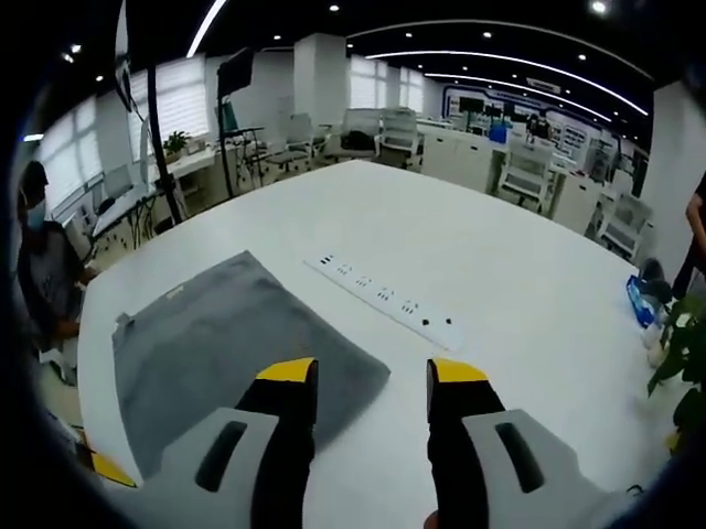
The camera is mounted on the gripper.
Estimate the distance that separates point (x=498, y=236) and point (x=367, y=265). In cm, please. 32.4
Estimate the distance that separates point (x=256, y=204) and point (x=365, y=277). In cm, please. 44.2
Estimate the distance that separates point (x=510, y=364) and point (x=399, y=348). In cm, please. 14.9
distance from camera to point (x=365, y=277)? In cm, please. 37.3
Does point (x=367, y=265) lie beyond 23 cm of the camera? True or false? True.
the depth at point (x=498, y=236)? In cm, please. 48.6
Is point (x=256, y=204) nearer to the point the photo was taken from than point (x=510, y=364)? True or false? False.
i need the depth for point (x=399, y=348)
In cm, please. 26.9
